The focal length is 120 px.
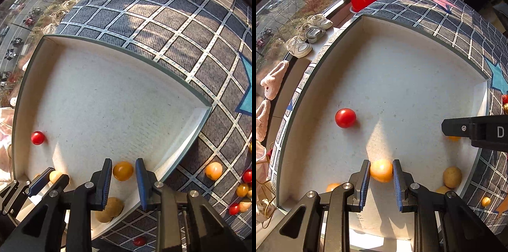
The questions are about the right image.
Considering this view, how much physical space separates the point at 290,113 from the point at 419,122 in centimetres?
17.0

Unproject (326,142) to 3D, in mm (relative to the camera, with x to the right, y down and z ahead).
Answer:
(-64, 19, 127)

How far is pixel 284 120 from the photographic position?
0.131m

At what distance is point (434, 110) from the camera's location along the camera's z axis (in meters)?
0.139

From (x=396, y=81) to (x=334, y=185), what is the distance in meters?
0.143

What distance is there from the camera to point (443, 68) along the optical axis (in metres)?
0.146

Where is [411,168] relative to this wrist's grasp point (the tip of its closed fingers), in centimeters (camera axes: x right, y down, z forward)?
(3.5, 0.7, 0.2)

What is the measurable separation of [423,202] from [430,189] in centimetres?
8.7

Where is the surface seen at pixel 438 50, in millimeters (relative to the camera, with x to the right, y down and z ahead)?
(81, -110, 132)

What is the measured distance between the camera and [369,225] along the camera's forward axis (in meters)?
0.121

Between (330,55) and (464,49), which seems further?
(464,49)

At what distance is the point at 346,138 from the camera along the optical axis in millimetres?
129

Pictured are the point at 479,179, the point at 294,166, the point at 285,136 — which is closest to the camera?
the point at 285,136

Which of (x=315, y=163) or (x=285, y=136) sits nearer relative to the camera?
(x=285, y=136)

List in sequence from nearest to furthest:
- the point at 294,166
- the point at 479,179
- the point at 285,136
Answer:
the point at 285,136, the point at 294,166, the point at 479,179

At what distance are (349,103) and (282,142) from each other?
8.9 centimetres

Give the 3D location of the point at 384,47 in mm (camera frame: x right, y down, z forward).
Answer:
(3, -112, 143)

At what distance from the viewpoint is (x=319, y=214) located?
54 millimetres

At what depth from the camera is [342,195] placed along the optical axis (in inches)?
2.59

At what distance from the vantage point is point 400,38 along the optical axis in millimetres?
141

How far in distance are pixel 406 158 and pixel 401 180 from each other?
49 mm

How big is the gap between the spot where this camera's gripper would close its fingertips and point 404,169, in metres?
0.028

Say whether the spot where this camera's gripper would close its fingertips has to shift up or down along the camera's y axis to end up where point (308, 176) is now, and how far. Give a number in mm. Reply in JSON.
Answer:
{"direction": "down", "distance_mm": 22}

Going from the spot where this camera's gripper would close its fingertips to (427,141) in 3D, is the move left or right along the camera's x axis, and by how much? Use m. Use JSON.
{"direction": "right", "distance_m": 0.055}

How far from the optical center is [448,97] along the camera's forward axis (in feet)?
0.467

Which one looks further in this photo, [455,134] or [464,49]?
[464,49]

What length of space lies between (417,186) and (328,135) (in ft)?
0.349
